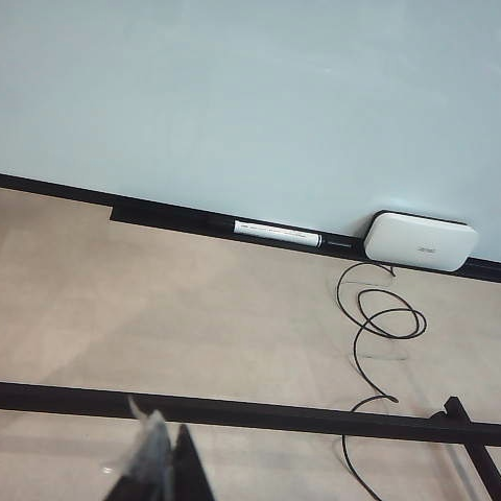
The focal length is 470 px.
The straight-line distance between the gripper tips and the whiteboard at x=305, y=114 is 44 cm.
